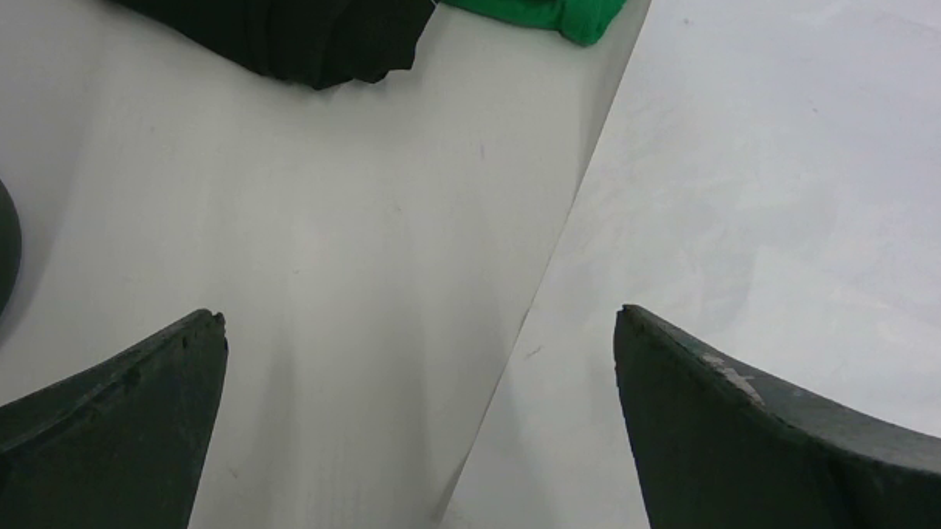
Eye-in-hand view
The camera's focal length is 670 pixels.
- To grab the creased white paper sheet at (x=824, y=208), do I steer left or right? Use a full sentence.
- With the gripper as reference, the creased white paper sheet sits to the right.
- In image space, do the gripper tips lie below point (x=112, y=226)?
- Yes.
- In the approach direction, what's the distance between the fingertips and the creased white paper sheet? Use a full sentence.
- The remaining forward travel before the fingers are even with the creased white paper sheet is 0.071 m.
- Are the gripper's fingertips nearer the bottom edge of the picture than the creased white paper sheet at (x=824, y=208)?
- Yes.
